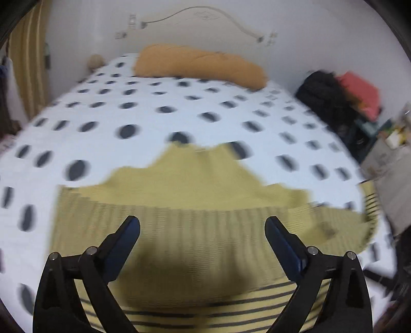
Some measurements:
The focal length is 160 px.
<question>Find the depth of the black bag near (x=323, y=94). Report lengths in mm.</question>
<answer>986 mm</answer>
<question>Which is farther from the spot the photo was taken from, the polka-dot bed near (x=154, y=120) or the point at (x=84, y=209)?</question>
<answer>The polka-dot bed near (x=154, y=120)</answer>
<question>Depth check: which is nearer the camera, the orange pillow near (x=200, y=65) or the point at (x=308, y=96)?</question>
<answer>The orange pillow near (x=200, y=65)</answer>
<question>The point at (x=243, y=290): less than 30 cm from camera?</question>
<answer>Yes</answer>
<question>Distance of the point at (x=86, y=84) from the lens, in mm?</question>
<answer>611 mm</answer>
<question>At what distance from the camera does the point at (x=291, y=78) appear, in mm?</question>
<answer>1399 mm</answer>
